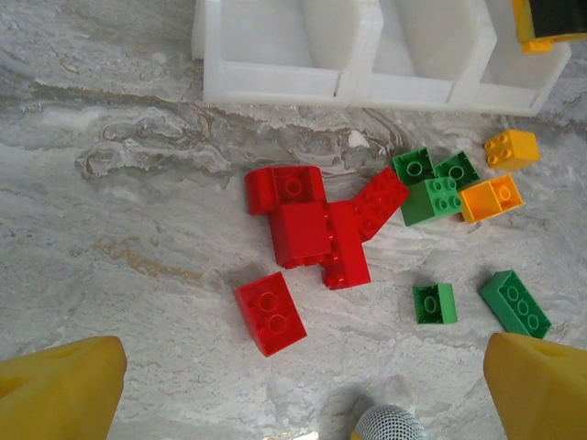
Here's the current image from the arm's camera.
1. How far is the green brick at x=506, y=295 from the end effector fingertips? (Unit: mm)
295 mm
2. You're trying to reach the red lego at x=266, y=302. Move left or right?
left
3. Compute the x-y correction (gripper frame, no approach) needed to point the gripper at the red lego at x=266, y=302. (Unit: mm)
24 mm to the left, then 83 mm down
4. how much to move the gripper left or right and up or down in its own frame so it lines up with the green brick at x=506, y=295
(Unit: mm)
184 mm to the right, then 127 mm down
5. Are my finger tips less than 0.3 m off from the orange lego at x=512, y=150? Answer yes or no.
no
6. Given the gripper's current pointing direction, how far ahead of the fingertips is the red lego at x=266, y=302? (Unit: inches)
5 in
